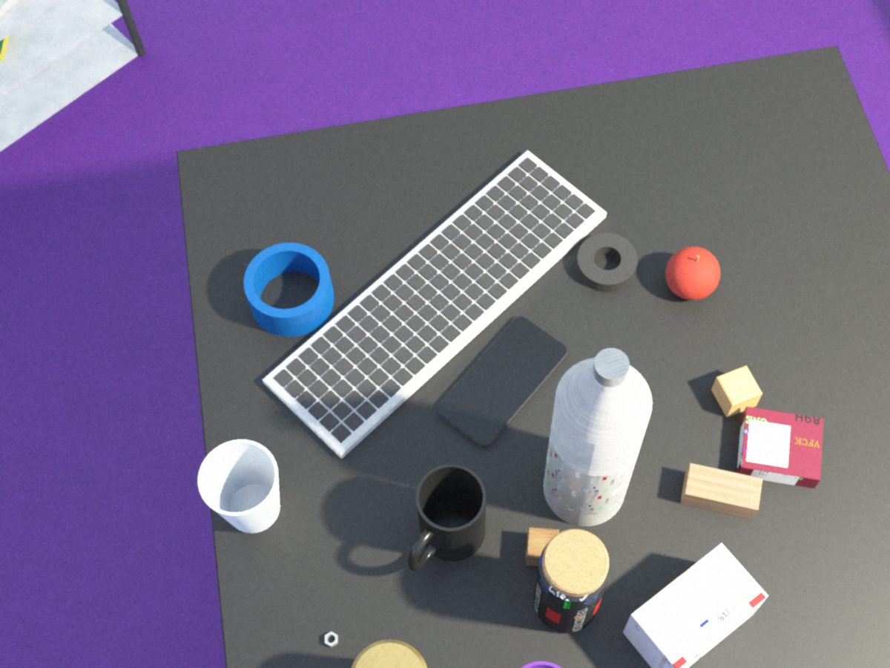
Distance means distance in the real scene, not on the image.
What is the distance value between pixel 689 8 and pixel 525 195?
4.766ft

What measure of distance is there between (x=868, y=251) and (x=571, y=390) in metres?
0.543

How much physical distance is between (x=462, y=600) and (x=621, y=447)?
27.7 cm

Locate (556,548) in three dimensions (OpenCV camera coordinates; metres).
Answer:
(0.104, 0.200, 1.141)

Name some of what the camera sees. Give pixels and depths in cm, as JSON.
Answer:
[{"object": "mug", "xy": [449, 508], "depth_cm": 131.5}]

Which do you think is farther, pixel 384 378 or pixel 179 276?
pixel 179 276

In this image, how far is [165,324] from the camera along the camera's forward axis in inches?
95.10

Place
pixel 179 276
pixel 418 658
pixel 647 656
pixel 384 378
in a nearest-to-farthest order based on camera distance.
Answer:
pixel 418 658
pixel 647 656
pixel 384 378
pixel 179 276

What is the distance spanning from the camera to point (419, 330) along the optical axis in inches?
55.15

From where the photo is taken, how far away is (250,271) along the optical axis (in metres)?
1.402

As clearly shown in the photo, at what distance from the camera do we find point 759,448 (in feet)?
4.304

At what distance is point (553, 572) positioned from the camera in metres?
1.131

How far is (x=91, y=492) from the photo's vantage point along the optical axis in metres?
2.262

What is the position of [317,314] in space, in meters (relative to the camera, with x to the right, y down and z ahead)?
(-0.145, -0.022, 1.398)

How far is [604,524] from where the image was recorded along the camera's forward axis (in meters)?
1.307

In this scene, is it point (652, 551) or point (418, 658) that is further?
point (652, 551)

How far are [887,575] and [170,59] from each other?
1.987m

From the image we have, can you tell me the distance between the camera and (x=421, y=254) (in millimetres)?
1443
